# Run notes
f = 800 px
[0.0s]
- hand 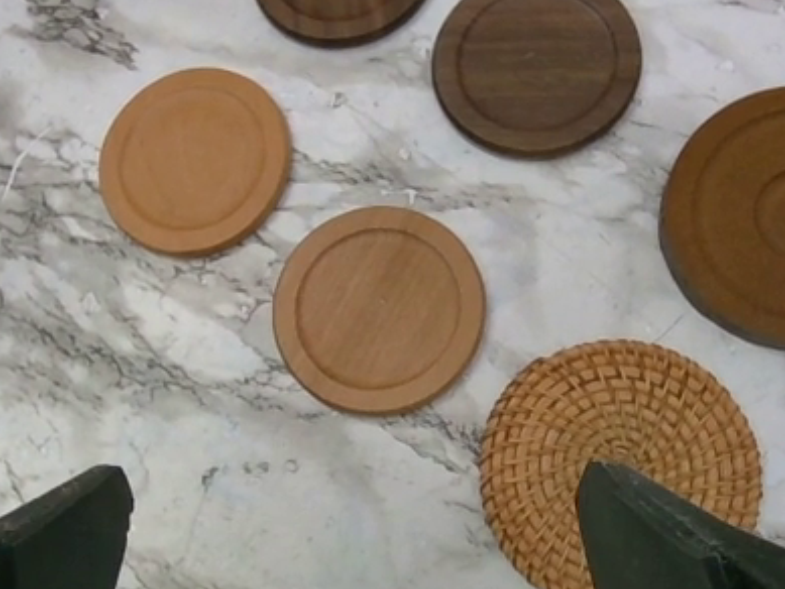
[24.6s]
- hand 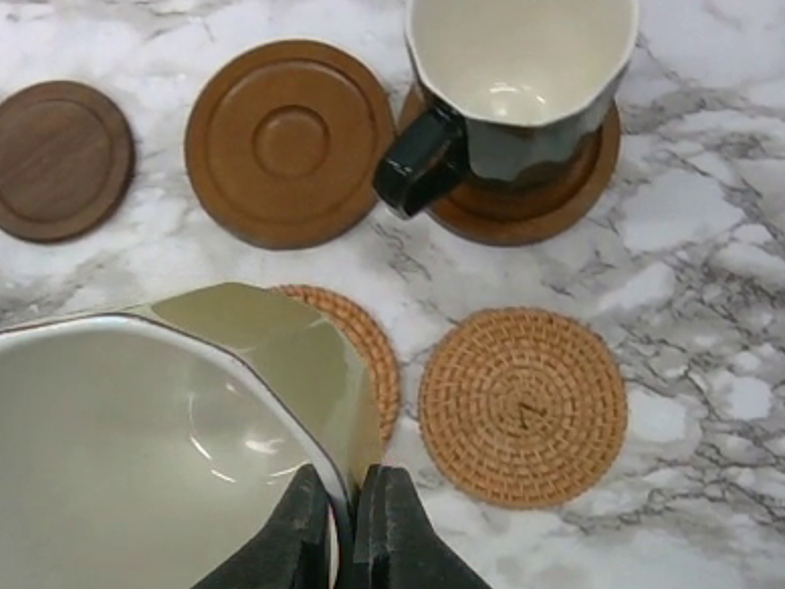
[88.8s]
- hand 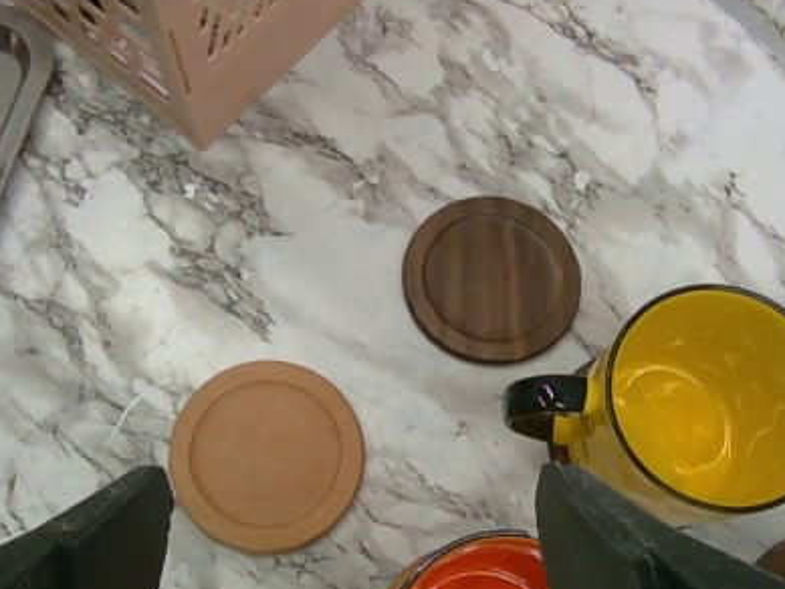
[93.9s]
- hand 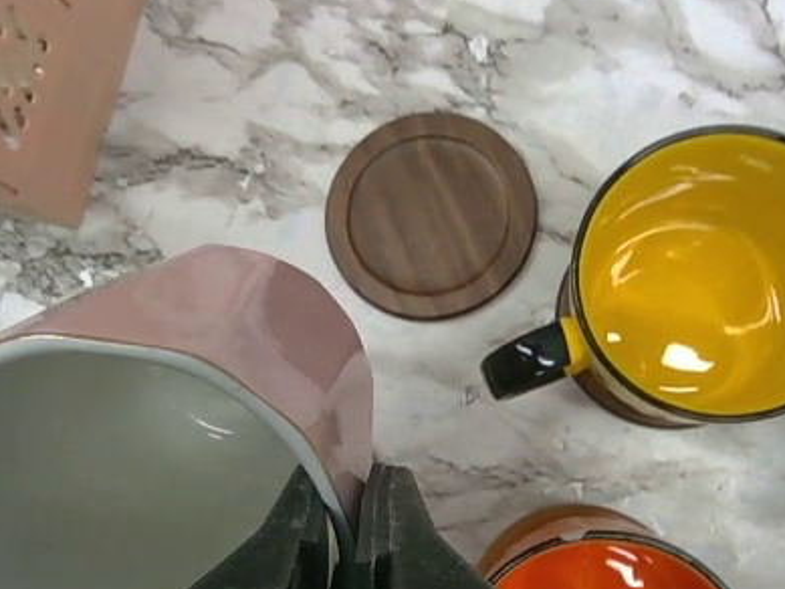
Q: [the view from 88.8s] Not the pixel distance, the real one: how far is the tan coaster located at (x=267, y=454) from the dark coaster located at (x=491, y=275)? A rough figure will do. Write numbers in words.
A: six inches
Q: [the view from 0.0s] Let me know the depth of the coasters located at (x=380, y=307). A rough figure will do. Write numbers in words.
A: thirteen inches
